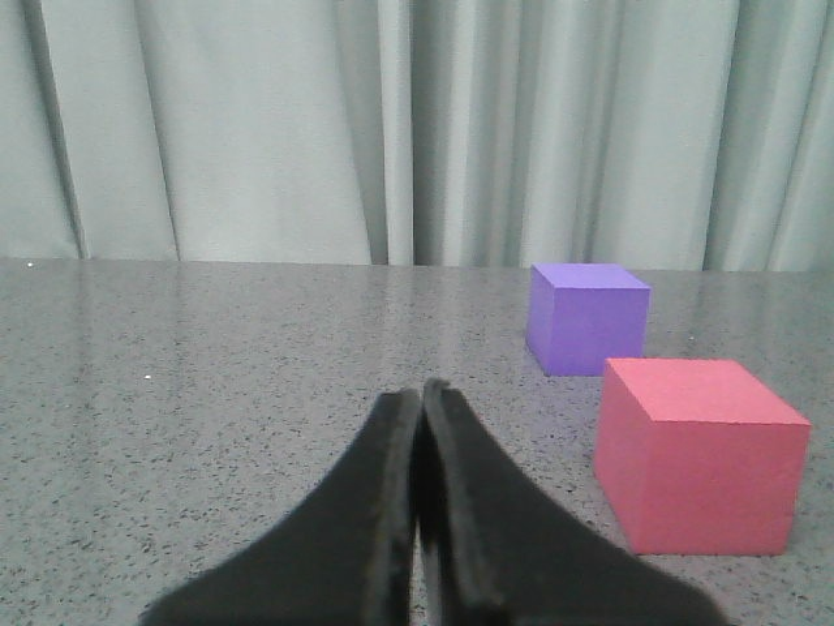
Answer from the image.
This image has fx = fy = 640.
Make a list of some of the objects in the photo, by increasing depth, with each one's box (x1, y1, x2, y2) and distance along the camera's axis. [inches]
red box: [594, 359, 811, 554]; 9.5 in
purple box: [526, 263, 650, 376]; 15.8 in
white curtain: [0, 0, 834, 270]; 25.6 in

